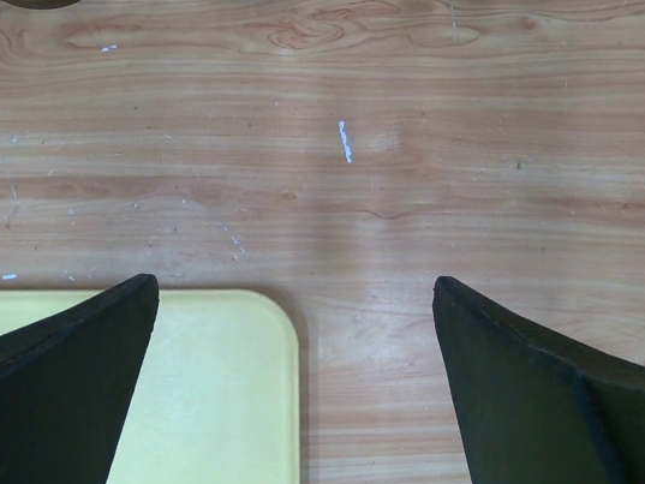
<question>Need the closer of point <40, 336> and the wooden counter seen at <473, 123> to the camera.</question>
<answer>Point <40, 336>.</answer>
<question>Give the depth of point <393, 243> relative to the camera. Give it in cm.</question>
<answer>28 centimeters.</answer>
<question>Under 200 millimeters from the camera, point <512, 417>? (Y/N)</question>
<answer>Y.</answer>
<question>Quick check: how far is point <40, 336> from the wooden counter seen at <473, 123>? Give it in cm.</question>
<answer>26 centimeters.</answer>
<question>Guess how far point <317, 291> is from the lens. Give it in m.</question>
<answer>0.28 meters.</answer>
